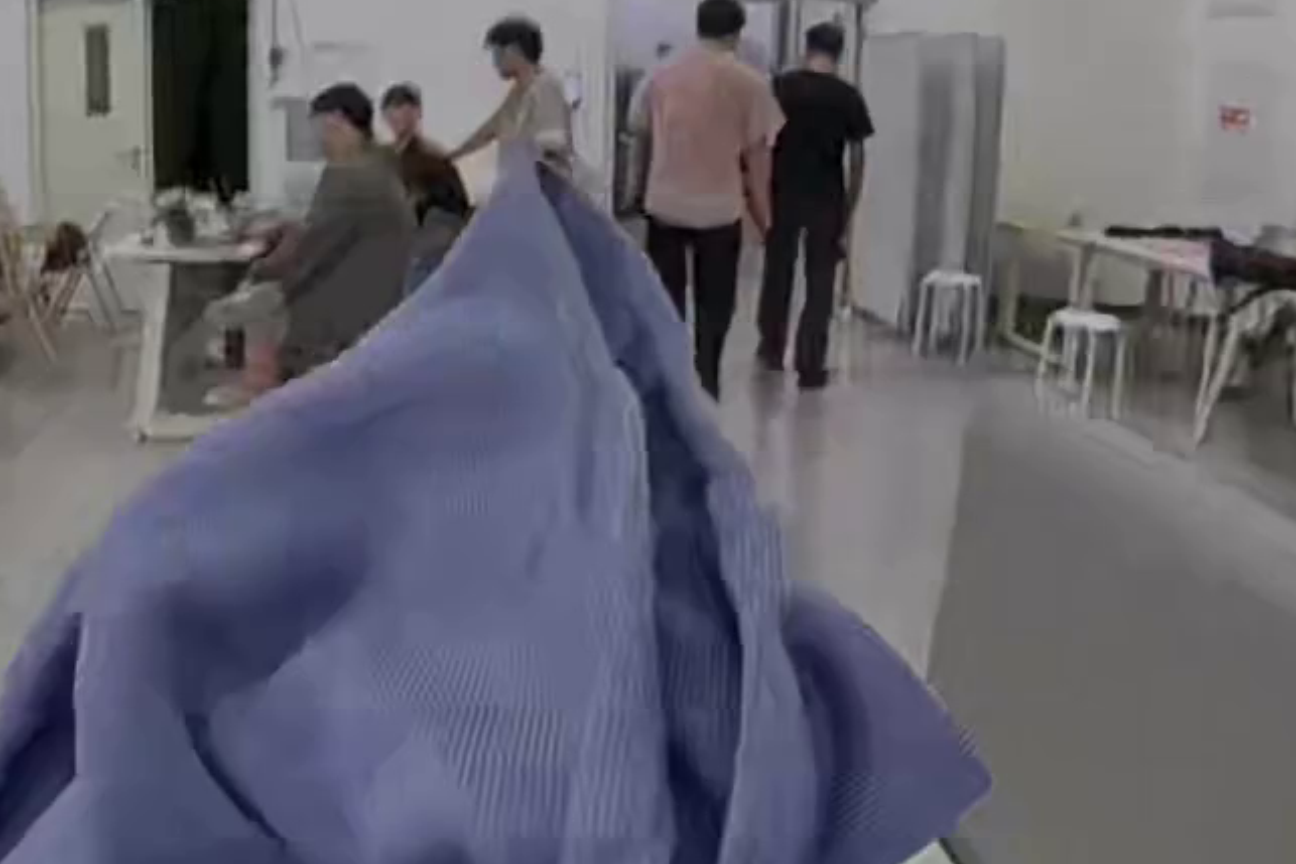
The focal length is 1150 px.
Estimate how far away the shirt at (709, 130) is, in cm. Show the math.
Actual size: about 77.3 cm
Edges: (709, 47), (709, 226)
Size in the image = 226 - 47 = 179 px
Depth = focal length * actual size / size in the image = 1150 * 77.3 / 179 = 496.6 cm
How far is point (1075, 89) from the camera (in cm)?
715.5
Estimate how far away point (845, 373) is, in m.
5.751
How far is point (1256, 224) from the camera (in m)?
6.627
